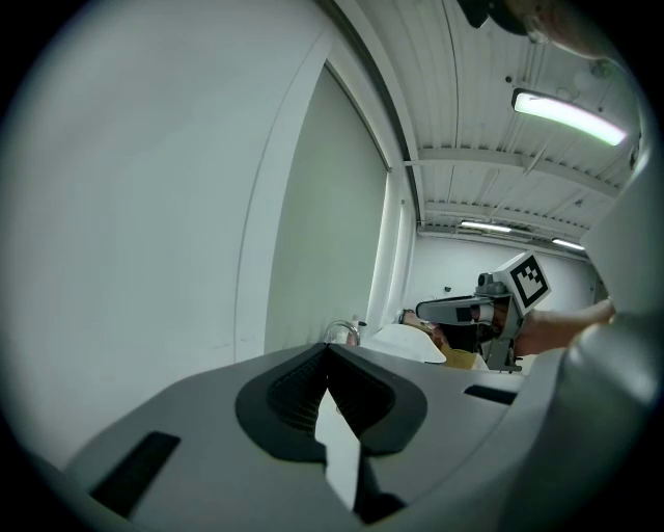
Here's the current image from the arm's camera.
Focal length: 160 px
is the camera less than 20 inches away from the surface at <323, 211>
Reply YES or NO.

NO

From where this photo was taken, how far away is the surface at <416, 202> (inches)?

130.2 inches

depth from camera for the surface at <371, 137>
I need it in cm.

135.9 centimeters

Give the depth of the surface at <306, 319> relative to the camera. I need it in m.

0.858 meters

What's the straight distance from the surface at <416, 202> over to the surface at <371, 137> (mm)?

2520 millimeters

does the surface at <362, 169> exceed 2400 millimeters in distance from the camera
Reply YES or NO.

NO

